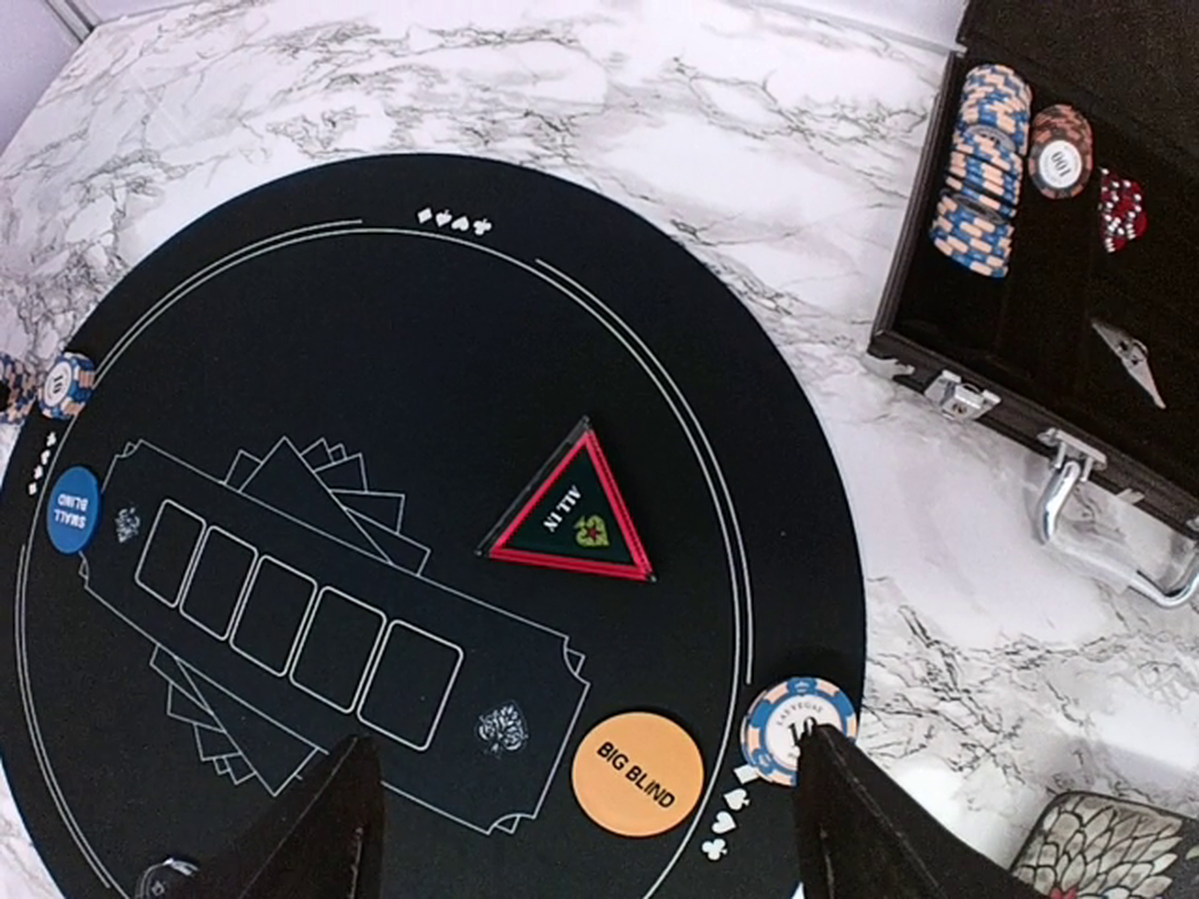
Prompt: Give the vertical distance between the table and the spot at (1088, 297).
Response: approx. 20 millimetres

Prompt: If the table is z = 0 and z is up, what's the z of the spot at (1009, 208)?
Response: approx. 29 millimetres

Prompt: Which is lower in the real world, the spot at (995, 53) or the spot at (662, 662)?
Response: the spot at (662, 662)

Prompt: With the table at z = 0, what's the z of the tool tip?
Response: approx. 147 millimetres

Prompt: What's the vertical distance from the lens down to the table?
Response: approx. 251 millimetres

